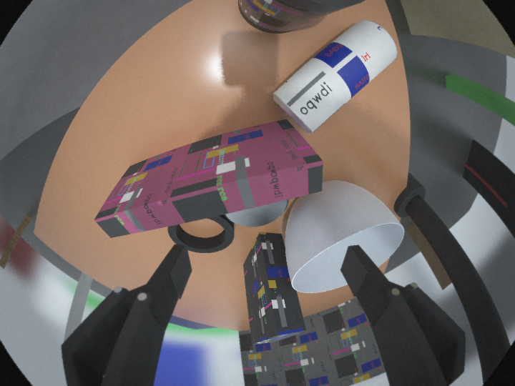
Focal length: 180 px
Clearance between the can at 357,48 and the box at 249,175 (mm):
5 mm
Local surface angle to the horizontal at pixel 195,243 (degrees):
90°
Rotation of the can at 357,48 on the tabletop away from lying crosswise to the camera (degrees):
46°
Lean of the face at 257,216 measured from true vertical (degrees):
90°
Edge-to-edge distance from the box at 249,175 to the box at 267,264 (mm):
150 mm
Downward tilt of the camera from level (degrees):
50°
